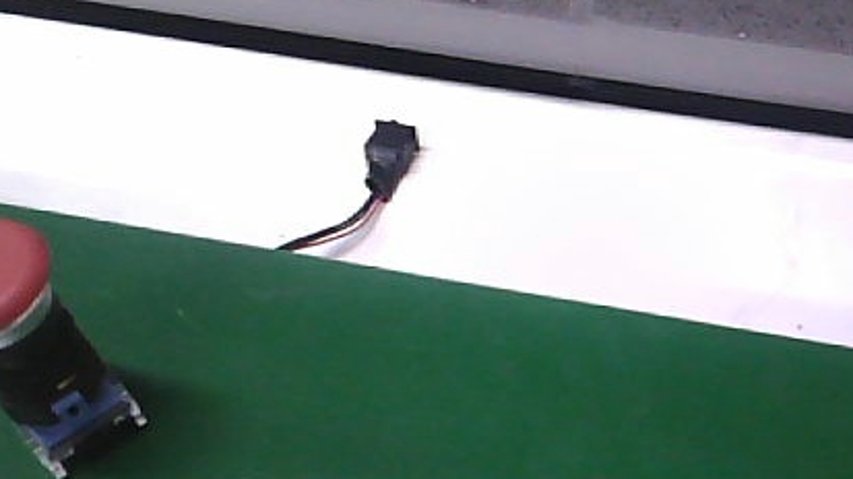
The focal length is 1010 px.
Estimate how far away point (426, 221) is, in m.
0.459
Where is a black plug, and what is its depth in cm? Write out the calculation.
Position in the image: (391, 149)
Opposite edges: (370, 190), (403, 123)
Size in the image = √((403 − 370)² + (190 − 123)²) = 75 px
Real size ≈ 3.7 cm
Distance = focal length × real size ÷ size in the image = 1010 × 3.7 ÷ 75 = 49.8 cm
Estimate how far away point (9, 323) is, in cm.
24.5
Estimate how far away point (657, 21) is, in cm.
45.1
